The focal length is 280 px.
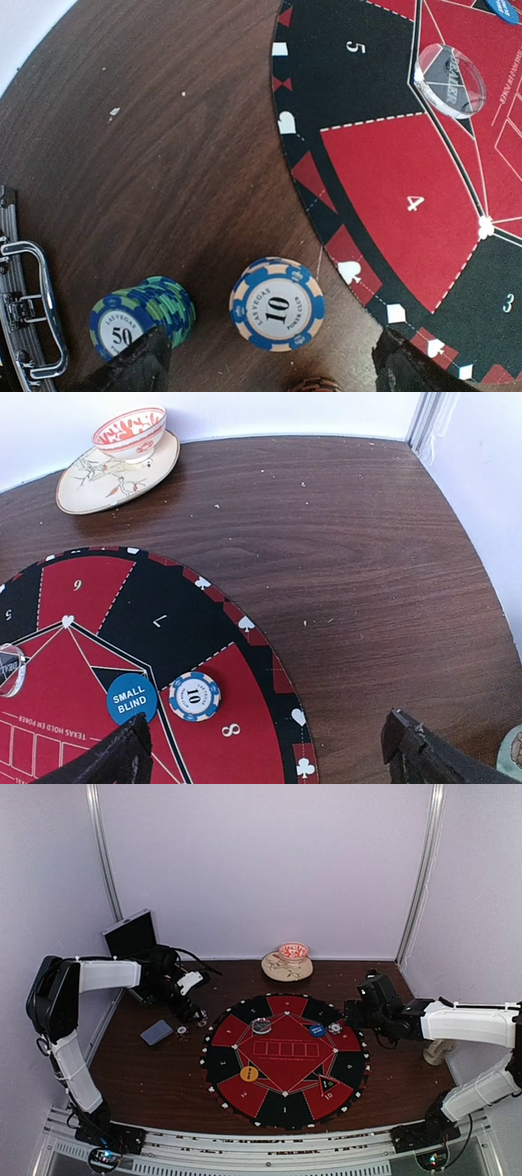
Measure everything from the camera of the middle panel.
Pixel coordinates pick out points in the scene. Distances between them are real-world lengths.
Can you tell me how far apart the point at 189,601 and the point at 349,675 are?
0.16m

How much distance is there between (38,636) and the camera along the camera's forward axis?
0.23 meters

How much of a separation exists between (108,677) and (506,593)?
0.49 m

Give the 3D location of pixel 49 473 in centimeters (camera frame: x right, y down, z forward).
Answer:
(-40.7, -21.2, 38.2)

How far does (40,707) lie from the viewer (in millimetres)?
190

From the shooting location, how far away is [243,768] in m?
0.18

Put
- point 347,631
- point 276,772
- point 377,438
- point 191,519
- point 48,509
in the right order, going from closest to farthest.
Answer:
1. point 276,772
2. point 347,631
3. point 191,519
4. point 48,509
5. point 377,438

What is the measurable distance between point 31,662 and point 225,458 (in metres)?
0.36

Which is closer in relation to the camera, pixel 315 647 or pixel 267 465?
pixel 315 647

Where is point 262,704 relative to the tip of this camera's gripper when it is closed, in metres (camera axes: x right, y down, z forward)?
(-0.004, 0.039, 0.113)

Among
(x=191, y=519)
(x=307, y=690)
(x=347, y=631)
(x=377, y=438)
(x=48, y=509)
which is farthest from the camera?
(x=377, y=438)

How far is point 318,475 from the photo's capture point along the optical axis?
34.7 cm

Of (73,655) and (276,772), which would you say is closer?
(276,772)

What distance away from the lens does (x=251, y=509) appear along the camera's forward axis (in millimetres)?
313

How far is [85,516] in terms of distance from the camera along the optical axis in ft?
1.03

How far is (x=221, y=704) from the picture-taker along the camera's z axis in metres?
0.20

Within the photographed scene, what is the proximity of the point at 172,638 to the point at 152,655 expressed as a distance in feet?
0.08

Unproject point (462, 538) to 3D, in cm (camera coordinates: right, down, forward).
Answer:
(26.2, -6.3, 29.9)

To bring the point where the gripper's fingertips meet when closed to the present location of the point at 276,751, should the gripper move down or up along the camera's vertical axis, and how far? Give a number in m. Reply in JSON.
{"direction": "down", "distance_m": 0.072}

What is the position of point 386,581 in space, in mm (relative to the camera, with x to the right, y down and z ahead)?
(124, -5, 265)

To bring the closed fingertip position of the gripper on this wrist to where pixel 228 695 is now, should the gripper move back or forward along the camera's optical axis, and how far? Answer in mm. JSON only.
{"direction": "forward", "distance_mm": 116}

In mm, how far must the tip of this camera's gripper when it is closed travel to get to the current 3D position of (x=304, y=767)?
125

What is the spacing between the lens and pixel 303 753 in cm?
18.5

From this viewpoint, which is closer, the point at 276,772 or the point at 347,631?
the point at 276,772

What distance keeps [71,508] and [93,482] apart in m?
0.06

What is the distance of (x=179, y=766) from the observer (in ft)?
0.58

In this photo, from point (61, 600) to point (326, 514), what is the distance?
319mm
